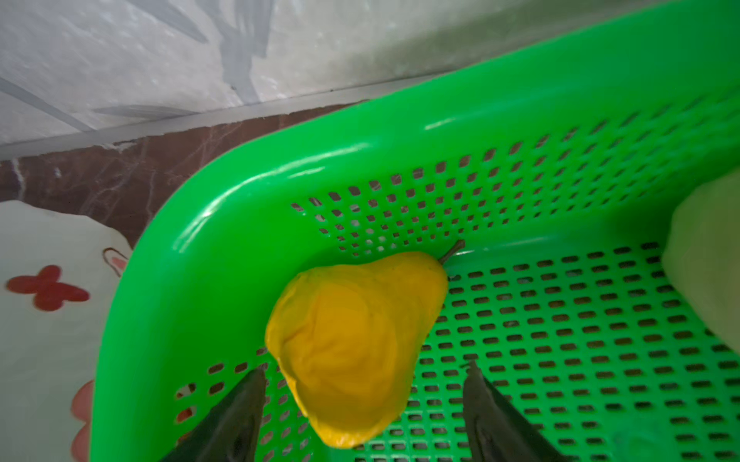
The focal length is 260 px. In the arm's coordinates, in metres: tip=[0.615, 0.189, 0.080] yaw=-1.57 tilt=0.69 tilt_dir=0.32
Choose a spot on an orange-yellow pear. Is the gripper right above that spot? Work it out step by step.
Orange-yellow pear: at (353, 318)
Going straight down, the gripper lands at: (363, 380)
Gap right in the image ~ -0.002 m
Gap up in the image ~ 0.021 m
Image right, in the arm's axes = (cos(yaw), sin(yaw)) = (cos(-1.57), sin(-1.57)) = (0.001, -1.000)
Image up, in the arm's axes = (-sin(yaw), cos(yaw)) = (1.000, 0.001)
Move = gap right * image right + gap up * image up = -0.002 * (0.001, -1.000) + 0.021 * (1.000, 0.001) = (0.021, 0.002) m
Target = tip + move = (0.615, 0.189) + (0.021, 0.002) = (0.636, 0.191) m
Length of the move = sqrt(0.021**2 + 0.002**2) = 0.021 m
Lined up (within 0.02 m)? 0.021 >= 0.02, so no
